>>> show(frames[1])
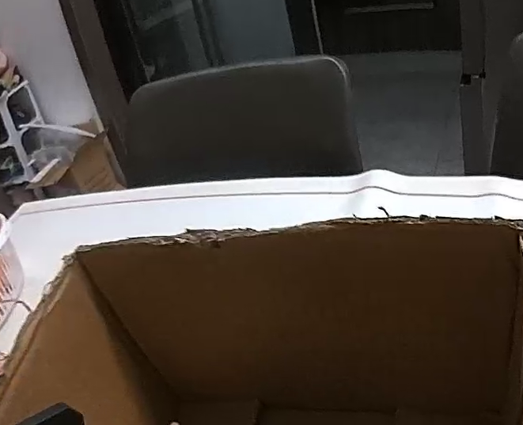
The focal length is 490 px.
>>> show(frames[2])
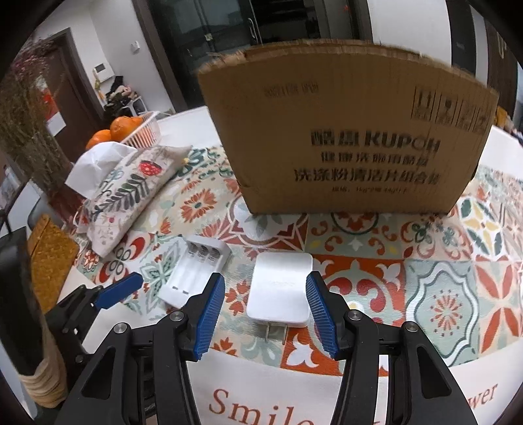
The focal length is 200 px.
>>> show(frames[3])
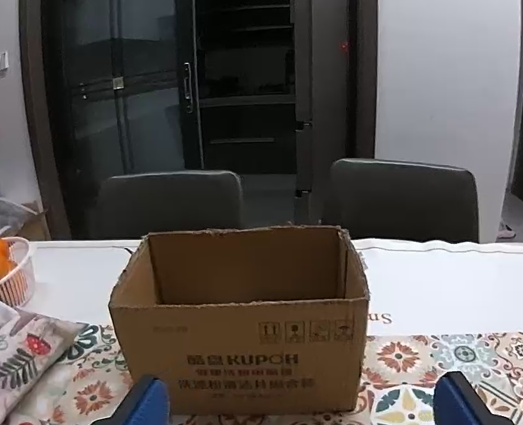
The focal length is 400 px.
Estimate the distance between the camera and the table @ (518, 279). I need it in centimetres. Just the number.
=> 57.8
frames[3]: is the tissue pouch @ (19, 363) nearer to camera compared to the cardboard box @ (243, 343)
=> Nope
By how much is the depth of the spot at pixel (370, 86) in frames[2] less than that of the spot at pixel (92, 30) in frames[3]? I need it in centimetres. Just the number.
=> 147.2
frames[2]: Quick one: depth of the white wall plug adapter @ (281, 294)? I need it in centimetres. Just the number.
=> 13.3
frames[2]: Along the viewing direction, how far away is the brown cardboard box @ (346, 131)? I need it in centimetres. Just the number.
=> 11.4
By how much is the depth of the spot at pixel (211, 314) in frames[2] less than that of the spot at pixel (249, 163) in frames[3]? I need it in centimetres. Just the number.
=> 347.3
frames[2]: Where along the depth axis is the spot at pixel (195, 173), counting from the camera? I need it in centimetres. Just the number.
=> 29.3
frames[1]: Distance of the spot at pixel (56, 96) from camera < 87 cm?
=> Nope
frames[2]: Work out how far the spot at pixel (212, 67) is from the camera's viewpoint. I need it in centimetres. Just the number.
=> 9.2
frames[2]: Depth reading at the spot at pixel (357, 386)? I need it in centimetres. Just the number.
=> 3.9
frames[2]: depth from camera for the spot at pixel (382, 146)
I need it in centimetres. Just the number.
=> 11.6
